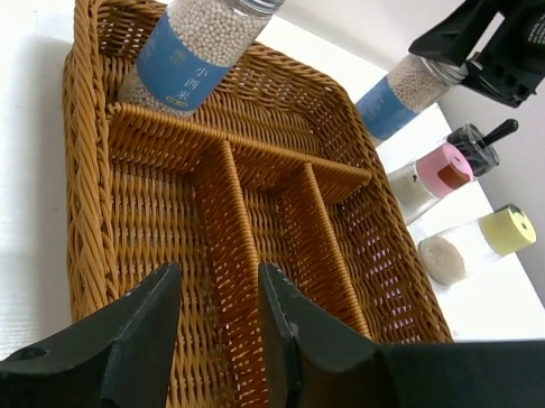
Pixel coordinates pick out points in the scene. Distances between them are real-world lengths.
- measured distance pixel [426, 104] to pixel [234, 183]: 279 millimeters.
- line length pixel [20, 163] to pixel [482, 294]: 555 millimeters.
- depth of pixel [122, 138]: 292 millimeters.
- range to pixel [234, 183]: 304 millimeters.
- measured depth of pixel [482, 294]: 584 millimeters.
- pixel [426, 104] distance from viewpoint: 487 millimeters.
